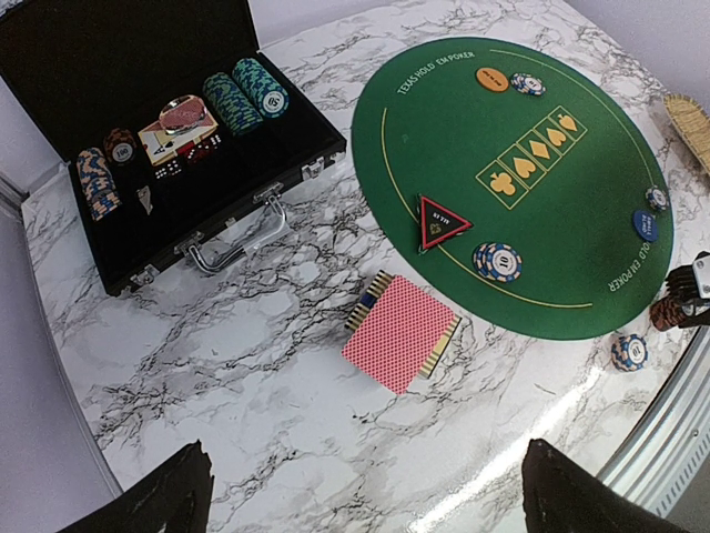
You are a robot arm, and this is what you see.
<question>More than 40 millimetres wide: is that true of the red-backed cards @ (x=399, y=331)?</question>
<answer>Yes</answer>
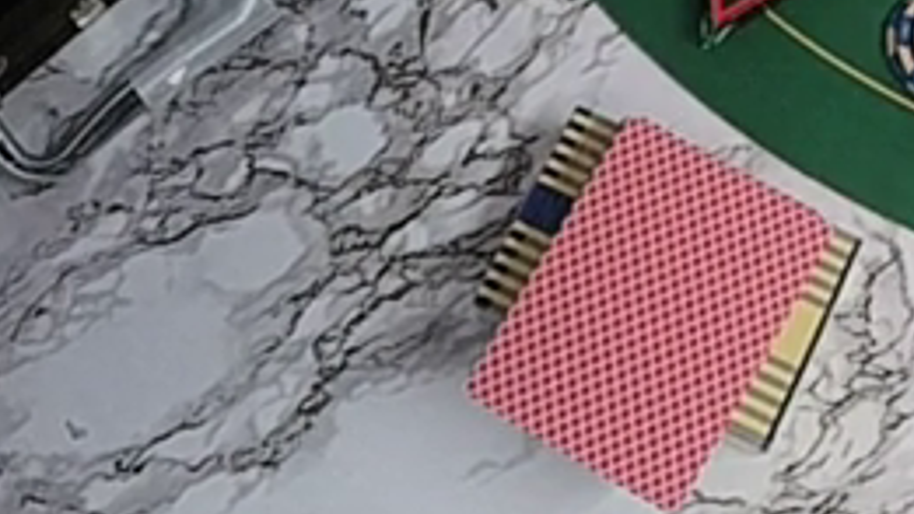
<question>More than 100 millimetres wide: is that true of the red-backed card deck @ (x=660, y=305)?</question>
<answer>No</answer>
